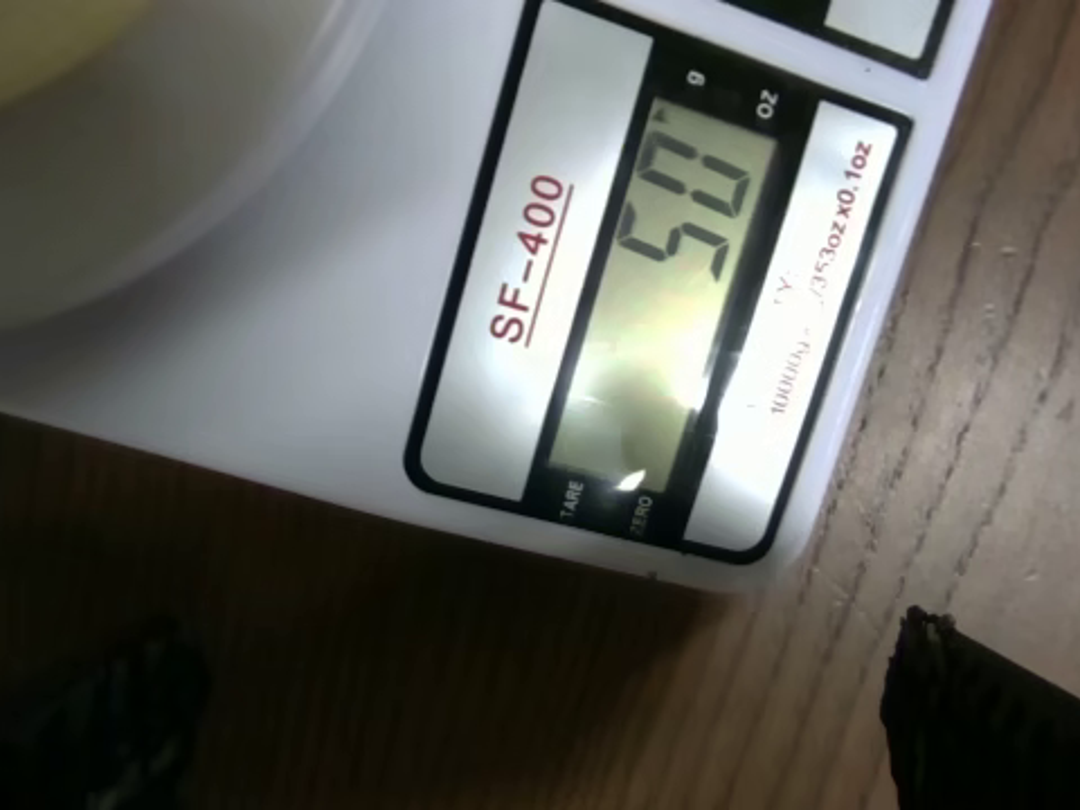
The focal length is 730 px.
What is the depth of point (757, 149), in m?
0.100
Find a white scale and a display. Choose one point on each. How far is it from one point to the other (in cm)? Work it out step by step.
White scale: pixel (516, 334), depth ≈ 9.9 cm
Display: pixel (700, 165), depth ≈ 9.9 cm
Offset across the image ≈ 3.4 cm
Depth offset = 9.9 − 9.9 = 0.0 cm
Straight-line distance = √(offset across the image² + depth offset²) = √(3.4² + 0.0²) = 3.4 cm
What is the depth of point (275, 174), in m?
0.092
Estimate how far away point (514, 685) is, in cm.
12.9
